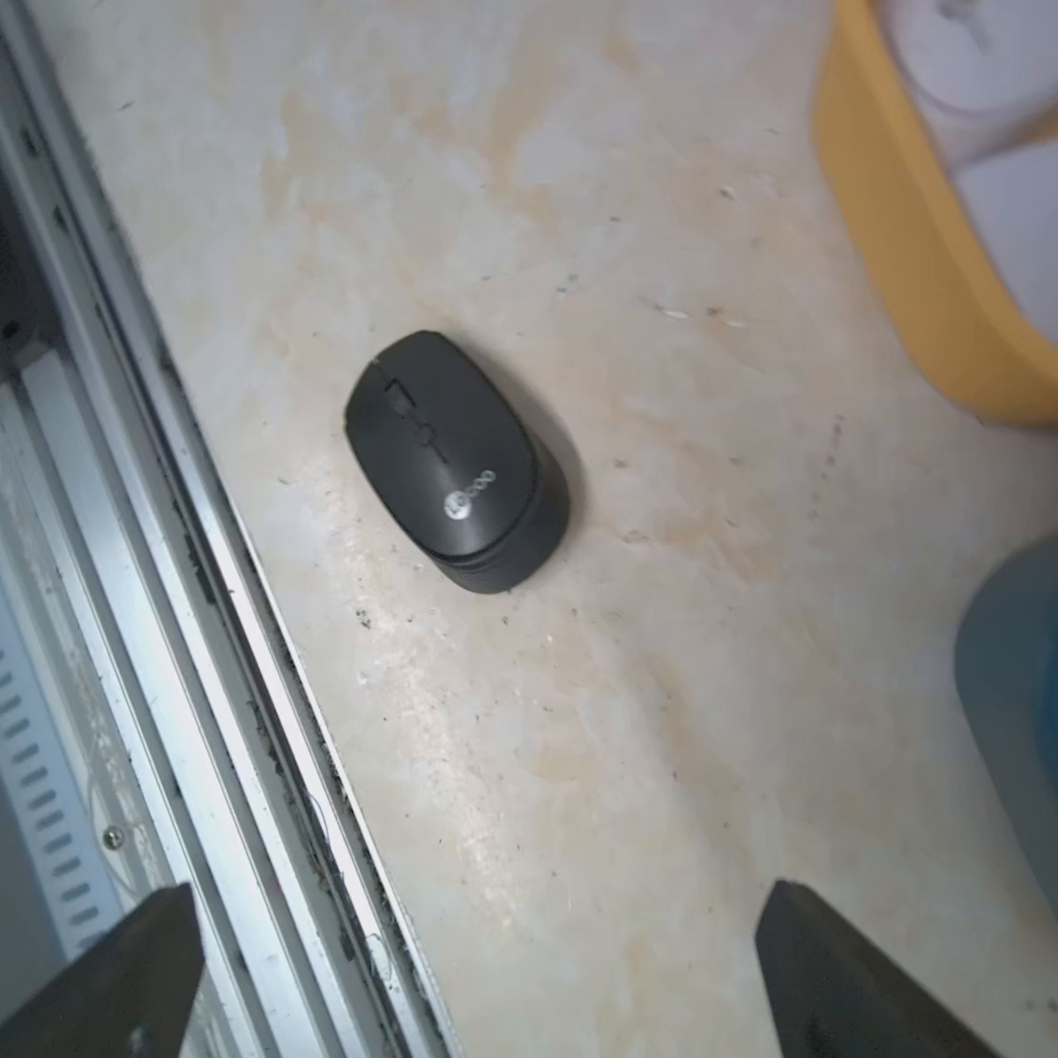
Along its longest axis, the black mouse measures 9.5 cm.
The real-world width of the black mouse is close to 5.5 cm.
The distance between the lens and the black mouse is 20.4 cm.
